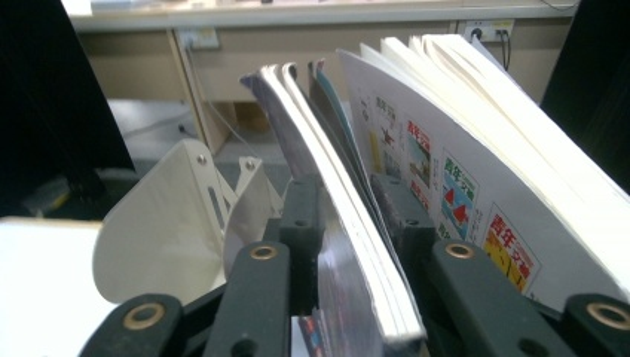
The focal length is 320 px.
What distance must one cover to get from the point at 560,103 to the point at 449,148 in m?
1.308

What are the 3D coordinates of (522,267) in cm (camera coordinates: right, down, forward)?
(5.8, 2.5, 9.0)

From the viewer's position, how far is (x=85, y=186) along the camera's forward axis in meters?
1.468

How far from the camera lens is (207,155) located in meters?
0.304

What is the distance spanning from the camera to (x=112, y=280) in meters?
0.223

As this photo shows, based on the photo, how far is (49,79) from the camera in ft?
3.975

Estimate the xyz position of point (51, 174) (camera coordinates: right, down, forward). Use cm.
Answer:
(-120.4, -2.0, 146.2)

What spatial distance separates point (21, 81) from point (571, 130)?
1.994 m

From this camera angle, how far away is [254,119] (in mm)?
1959

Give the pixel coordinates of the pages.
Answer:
(505, 171)

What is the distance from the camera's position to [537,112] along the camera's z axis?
11.4 cm

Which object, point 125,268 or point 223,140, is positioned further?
point 223,140

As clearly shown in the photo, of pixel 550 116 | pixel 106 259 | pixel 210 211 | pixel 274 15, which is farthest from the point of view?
pixel 274 15

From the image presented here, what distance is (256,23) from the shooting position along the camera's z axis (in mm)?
1325

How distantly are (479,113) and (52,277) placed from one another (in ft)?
1.617

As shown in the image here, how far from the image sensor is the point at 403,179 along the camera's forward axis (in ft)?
0.616

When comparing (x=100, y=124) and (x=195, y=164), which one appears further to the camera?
(x=100, y=124)

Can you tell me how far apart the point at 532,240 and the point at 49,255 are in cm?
53.7
